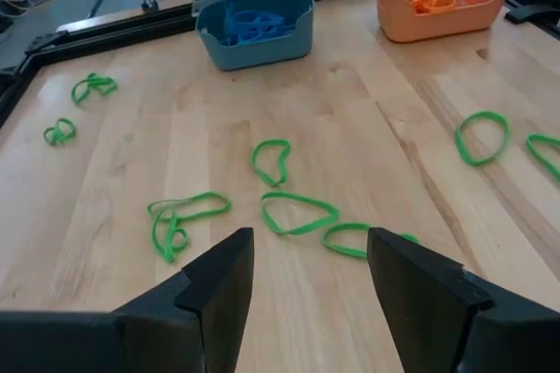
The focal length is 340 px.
Question: need to line the fingers up with the orange basket near (416, 20), which way, left or right? Return JSON.
Answer: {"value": "right"}

Question: Where is the blue basket near (286, 47) left-right relative to the gripper fingers, and how far? (in meters) Return JSON. Use signs: + is left.
Answer: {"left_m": 0.005}

Question: Distance the end effector must still advance to come level with the orange basket near (416, 20)? (in meters) Return JSON.
Answer: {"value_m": 0.355}

Question: Vertically, in the gripper's view, how far is the blue basket near (286, 47) from the jaws' center line? (in meters) Return JSON. Use signs: + is down.
Answer: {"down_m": -0.081}

